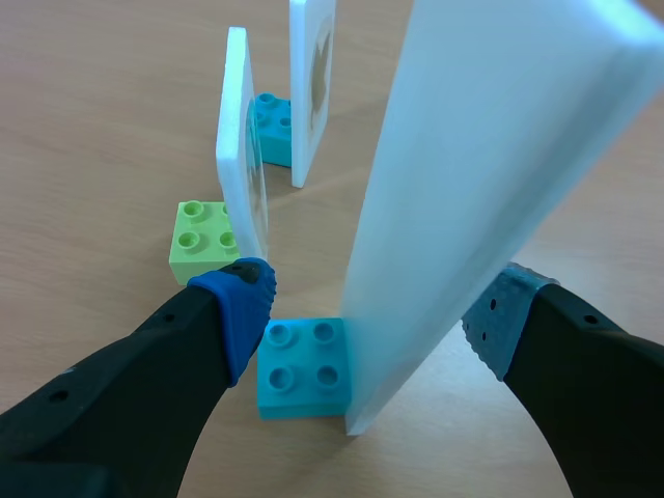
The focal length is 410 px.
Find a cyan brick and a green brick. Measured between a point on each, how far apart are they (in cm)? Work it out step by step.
Cyan brick: pixel (306, 363), depth ≈ 14.3 cm
Green brick: pixel (202, 242), depth ≈ 16.3 cm
Difference across the image ≈ 6.1 cm
Depth difference = 16.3 − 14.3 = 2.0 cm
Distance = √(difference across the image² + depth difference²) = √(6.1² + 2.0²) = 6.4 cm
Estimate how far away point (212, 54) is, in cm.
26.0
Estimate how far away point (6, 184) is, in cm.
18.9
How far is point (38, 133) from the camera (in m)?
0.207
